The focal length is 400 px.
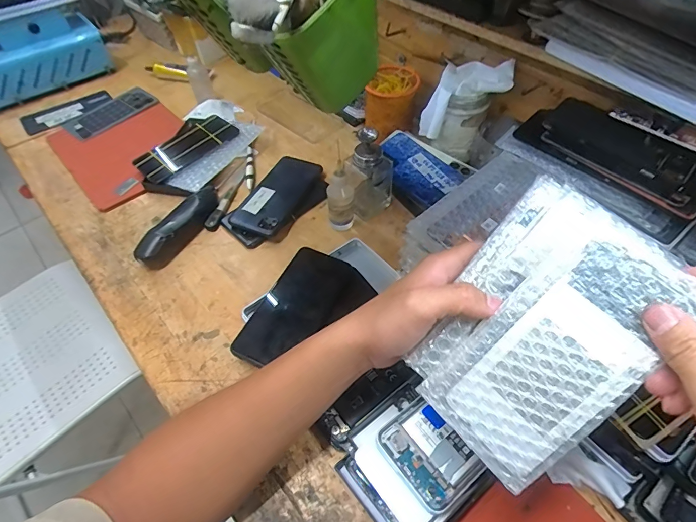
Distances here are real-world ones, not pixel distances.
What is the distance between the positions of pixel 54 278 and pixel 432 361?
837 millimetres

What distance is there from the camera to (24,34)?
2.079ft

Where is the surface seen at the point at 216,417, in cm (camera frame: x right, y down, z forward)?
(-10.3, 12.3, 31.4)

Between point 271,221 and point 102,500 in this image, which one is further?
point 271,221

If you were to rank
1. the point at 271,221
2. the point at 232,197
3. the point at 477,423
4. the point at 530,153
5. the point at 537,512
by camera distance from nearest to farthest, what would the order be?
the point at 477,423 → the point at 537,512 → the point at 530,153 → the point at 271,221 → the point at 232,197

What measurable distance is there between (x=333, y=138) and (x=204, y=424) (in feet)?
1.629

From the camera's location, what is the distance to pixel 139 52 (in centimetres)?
83.4

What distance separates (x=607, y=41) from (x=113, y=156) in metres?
0.761

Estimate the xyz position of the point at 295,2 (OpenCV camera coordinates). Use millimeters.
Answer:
(-24, -121, 187)

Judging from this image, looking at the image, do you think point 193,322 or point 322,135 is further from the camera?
point 322,135

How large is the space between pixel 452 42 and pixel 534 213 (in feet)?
1.275

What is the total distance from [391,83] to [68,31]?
57.3 cm

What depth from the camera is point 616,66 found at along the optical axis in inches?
14.53

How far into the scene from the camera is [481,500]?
34.9 centimetres

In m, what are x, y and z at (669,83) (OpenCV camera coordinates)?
(0.277, -0.152, 0.343)

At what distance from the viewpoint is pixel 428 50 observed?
60.2cm

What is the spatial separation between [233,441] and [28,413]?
22.67 inches

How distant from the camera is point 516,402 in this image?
0.260m

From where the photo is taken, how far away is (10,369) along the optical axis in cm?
71.1

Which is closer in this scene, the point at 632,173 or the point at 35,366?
the point at 632,173

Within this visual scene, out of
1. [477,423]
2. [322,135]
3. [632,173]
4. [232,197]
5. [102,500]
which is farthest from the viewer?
[322,135]

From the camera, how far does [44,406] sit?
2.203ft

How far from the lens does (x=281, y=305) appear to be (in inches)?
17.84
